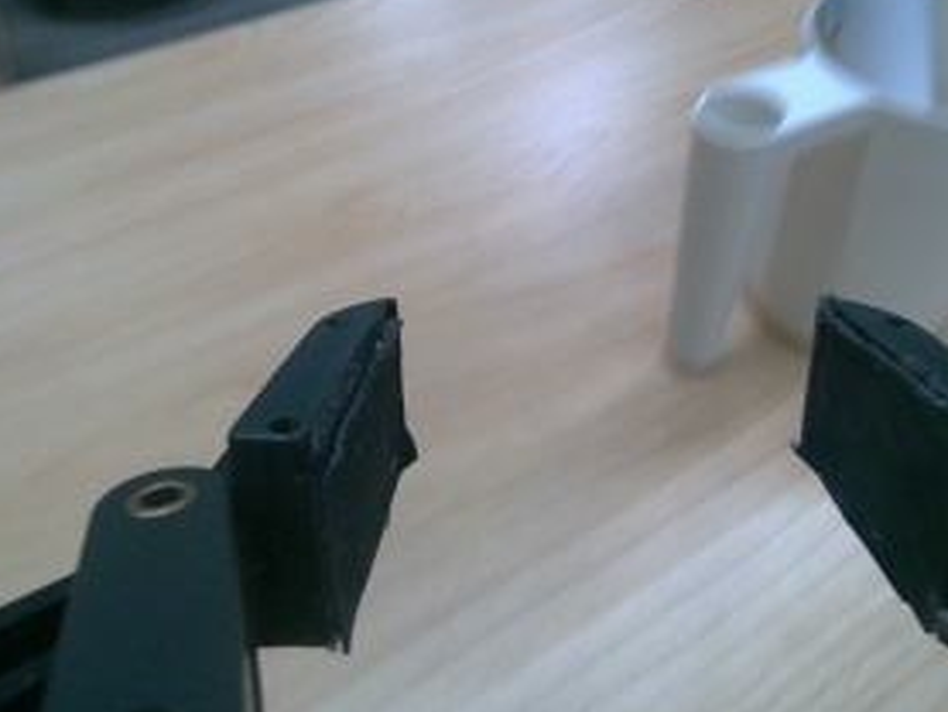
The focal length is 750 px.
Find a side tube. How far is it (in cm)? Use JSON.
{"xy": [727, 224], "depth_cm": 18.7}
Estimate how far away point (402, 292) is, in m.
0.273
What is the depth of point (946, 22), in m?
0.223
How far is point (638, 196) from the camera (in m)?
0.306
